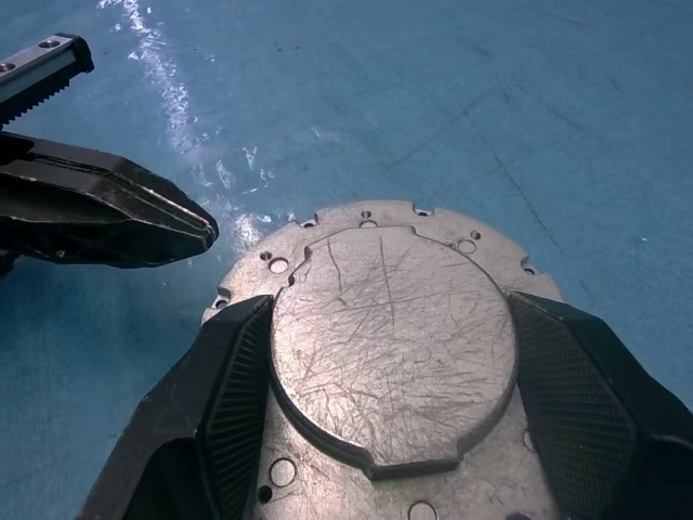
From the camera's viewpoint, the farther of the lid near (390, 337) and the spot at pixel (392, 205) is the spot at pixel (392, 205).
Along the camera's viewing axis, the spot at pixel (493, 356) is 9.0 centimeters out.
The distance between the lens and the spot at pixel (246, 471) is 7.7 centimeters.
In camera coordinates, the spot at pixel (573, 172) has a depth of 19.1 centimeters.
